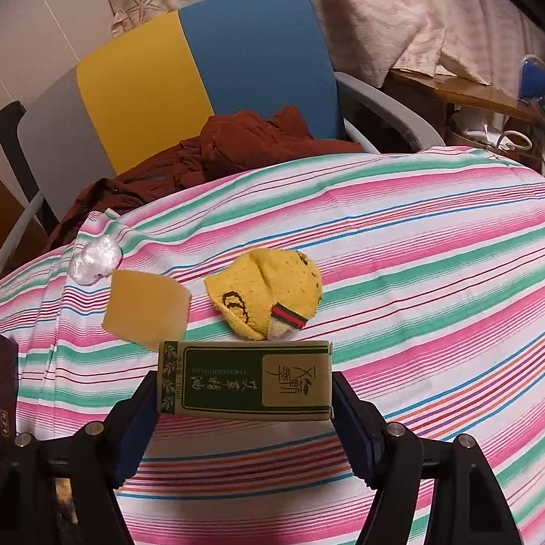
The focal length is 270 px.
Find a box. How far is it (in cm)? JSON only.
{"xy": [212, 379], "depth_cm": 10.1}
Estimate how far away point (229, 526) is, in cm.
12.8
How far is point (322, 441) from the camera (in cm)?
14.7
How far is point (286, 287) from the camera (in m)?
0.160
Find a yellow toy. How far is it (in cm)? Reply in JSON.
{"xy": [267, 293], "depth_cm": 16.2}
